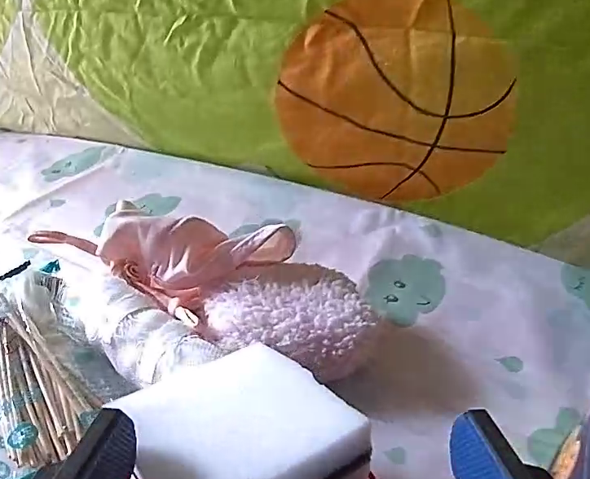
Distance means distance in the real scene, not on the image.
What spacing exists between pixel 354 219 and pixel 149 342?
18.7 centimetres

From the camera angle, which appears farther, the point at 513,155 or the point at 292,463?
the point at 513,155

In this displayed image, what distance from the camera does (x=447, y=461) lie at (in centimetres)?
17.8

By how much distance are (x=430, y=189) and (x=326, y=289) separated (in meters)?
0.14

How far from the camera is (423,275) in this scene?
0.29 meters

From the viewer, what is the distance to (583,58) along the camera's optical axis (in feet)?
0.73

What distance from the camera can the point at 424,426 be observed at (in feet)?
0.64

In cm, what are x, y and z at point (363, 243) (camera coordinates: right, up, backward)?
(4.4, -0.3, -31.6)

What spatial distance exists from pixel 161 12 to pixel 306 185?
0.533ft

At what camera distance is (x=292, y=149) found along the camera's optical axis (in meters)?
0.35

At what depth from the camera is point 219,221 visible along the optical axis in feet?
1.10

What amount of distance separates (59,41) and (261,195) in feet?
0.73

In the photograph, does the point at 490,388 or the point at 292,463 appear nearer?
the point at 292,463

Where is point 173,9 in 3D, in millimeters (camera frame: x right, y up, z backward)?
(-81, 157, -307)

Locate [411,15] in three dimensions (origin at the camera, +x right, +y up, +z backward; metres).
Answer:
(0.063, 0.123, -0.250)

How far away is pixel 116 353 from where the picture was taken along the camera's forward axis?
0.19 metres

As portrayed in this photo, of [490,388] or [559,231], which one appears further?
[559,231]

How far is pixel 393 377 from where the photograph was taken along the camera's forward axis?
0.22 meters

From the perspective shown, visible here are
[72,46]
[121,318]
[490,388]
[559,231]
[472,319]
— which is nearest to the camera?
[121,318]

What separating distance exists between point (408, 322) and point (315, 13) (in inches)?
7.16

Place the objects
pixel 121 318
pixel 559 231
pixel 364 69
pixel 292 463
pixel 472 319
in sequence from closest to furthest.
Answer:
pixel 292 463, pixel 121 318, pixel 472 319, pixel 364 69, pixel 559 231

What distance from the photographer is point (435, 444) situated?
18.5 centimetres

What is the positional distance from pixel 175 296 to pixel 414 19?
0.19 meters
